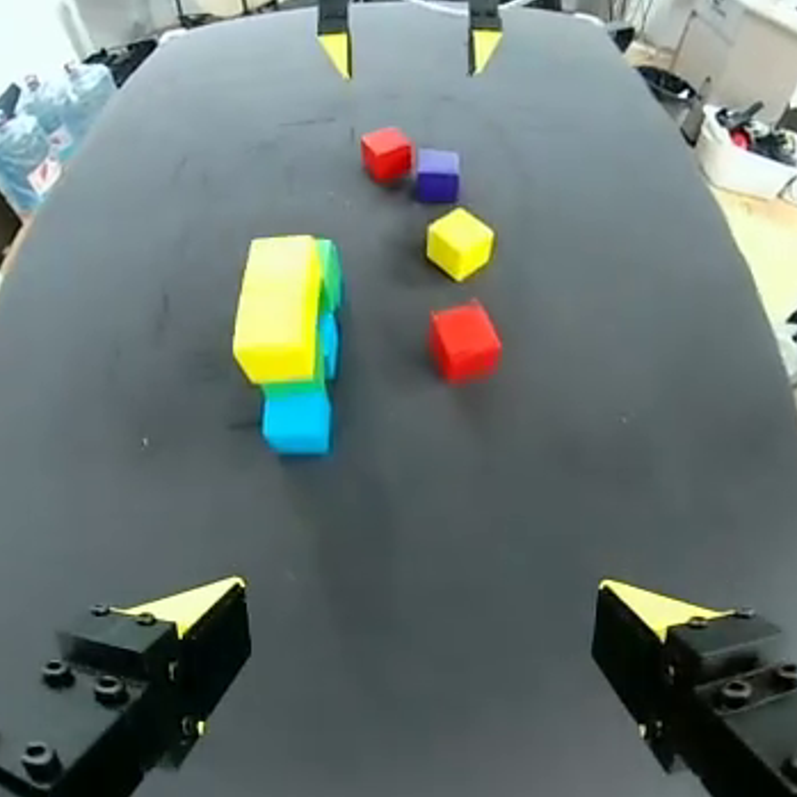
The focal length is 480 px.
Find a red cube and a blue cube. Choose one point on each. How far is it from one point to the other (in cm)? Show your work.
Red cube: at (467, 345), depth ≈ 25.8 cm
Blue cube: at (298, 412), depth ≈ 24.1 cm
Difference in the image plane ≈ 9.5 cm
Depth difference = 25.8 - 24.1 = 1.7 cm
Total distance = √(difference in the image plane² + depth difference²) = √(9.5² + 1.7²) = 9.7 cm
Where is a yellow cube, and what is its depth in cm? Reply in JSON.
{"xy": [460, 240], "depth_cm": 28.6}
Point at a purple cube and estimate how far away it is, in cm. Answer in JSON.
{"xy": [435, 186], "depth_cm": 32.4}
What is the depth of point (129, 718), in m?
0.053
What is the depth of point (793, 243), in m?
1.395
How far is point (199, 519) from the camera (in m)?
0.247
